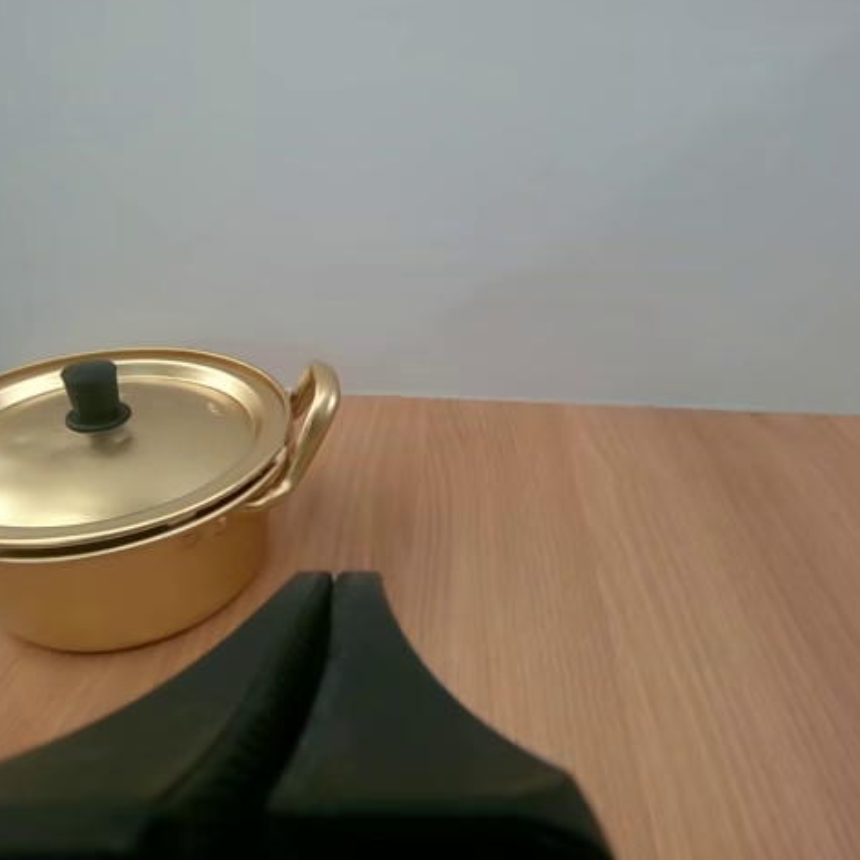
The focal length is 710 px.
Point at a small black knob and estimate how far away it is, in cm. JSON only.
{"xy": [93, 394], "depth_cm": 29.1}
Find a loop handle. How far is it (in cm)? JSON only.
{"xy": [314, 407], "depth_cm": 30.2}
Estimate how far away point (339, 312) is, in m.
0.479
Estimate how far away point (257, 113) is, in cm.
41.9
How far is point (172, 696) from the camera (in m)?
0.075
